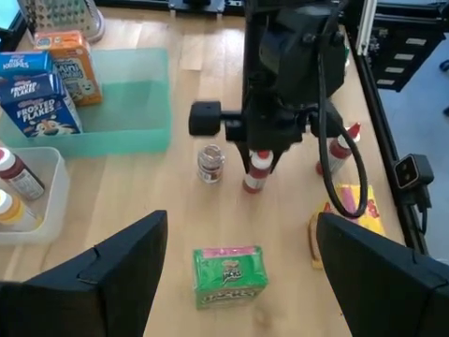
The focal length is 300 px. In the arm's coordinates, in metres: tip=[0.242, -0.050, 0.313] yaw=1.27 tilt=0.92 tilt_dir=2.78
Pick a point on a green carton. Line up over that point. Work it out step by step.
Green carton: at (231, 274)
Spot straight below the gripper: (202, 325)
Offset right in the picture ≈ 0.022 m
Offset up in the picture ≈ 0.032 m
Picture right, in the arm's axes = (cos(yaw), sin(yaw)) = (cos(1.27), sin(1.27)) = (0.296, 0.955)
Picture up, in the arm's axes = (-sin(yaw), cos(yaw)) = (-0.955, 0.296)
Move = offset right × picture right + offset up × picture up = 0.022 × (0.296, 0.955) + 0.032 × (-0.955, 0.296) = (-0.024, 0.030) m
Goal = tip + move = (0.242, -0.050) + (-0.024, 0.030) = (0.218, -0.020) m
Distance to move = √((-0.024)² + 0.030²) = 0.038 m
Already lined up (within 0.02 m)? 0.038 ≥ 0.02, so no
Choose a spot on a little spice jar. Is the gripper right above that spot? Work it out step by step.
Little spice jar: at (210, 165)
Spot straight below the gripper: (202, 325)
Offset right in the picture ≈ 0.006 m
Offset up in the picture ≈ 0.205 m
Picture right, in the arm's axes = (cos(yaw), sin(yaw)) = (cos(1.27), sin(1.27)) = (0.296, 0.955)
Picture up, in the arm's axes = (-sin(yaw), cos(yaw)) = (-0.955, 0.296)
Move = offset right × picture right + offset up × picture up = 0.006 × (0.296, 0.955) + 0.205 × (-0.955, 0.296) = (-0.194, 0.066) m
Goal = tip + move = (0.242, -0.050) + (-0.194, 0.066) = (0.048, 0.016) m
Distance to move = √((-0.194)² + 0.066²) = 0.205 m
Lined up (within 0.02 m)? 0.205 ≥ 0.02, so no
